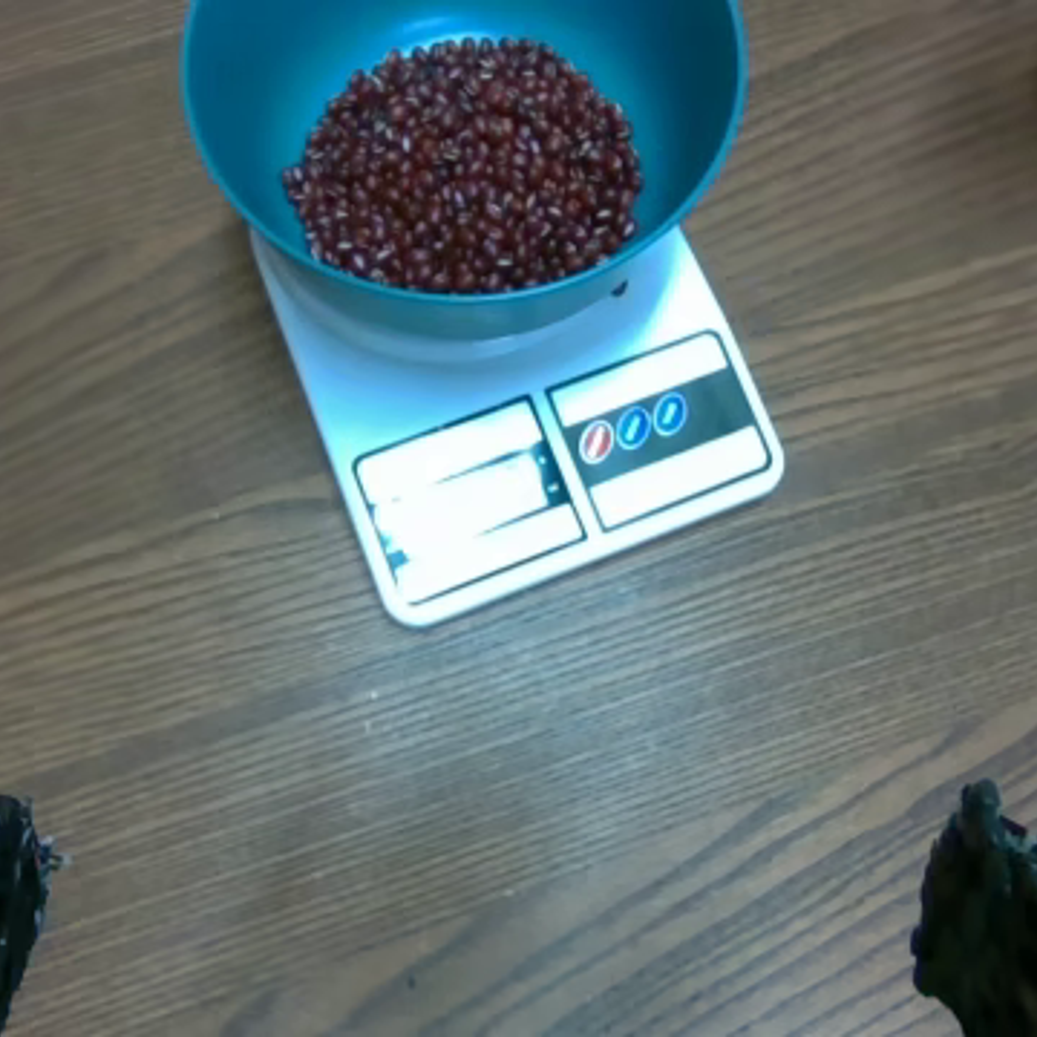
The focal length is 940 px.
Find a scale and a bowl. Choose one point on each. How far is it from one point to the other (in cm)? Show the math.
Scale: pixel (531, 450), depth ≈ 33.0 cm
Bowl: pixel (275, 53), depth ≈ 31.0 cm
Gap in the image plane ≈ 15.7 cm
Depth gap = 33.0 - 31.0 = 2.0 cm
Total distance = √(gap in the image plane² + depth gap²) = √(15.7² + 2.0²) = 15.8 cm
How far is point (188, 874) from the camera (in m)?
0.309
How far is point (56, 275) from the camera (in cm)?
36.7
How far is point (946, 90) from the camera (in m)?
0.397
